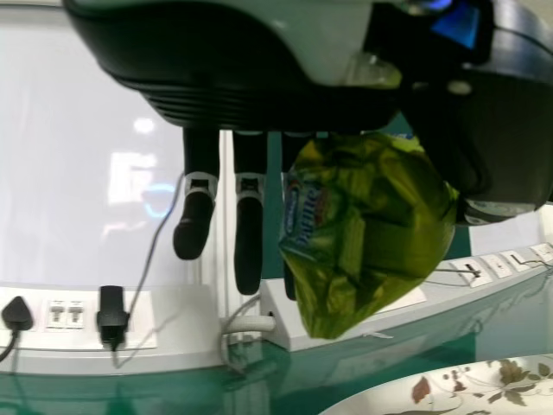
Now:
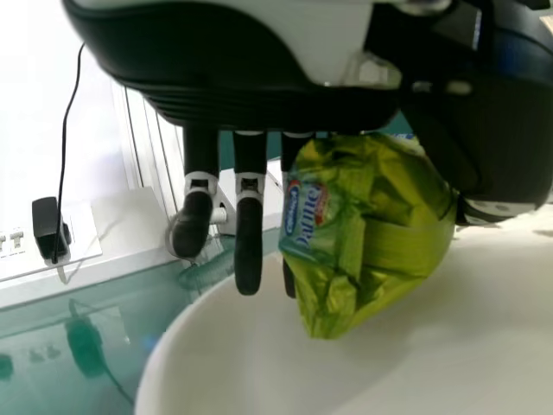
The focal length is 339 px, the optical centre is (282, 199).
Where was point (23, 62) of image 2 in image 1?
[105, 136]
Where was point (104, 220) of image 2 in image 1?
[162, 314]
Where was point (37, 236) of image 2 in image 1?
[102, 324]
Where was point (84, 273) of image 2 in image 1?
[136, 362]
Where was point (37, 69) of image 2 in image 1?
[117, 146]
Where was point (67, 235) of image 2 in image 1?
[127, 323]
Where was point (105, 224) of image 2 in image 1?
[163, 318]
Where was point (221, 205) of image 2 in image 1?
[269, 314]
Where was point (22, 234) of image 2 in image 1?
[81, 310]
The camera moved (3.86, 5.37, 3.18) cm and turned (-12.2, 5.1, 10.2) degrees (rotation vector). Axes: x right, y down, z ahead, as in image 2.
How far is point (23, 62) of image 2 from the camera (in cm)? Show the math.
Match in image 1: (105, 136)
Lens distortion: too large to triangulate
Estimated depth: about 32.6 cm
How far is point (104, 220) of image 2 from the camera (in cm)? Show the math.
Match in image 1: (162, 314)
Lens distortion: too large to triangulate
Estimated depth: about 32.2 cm
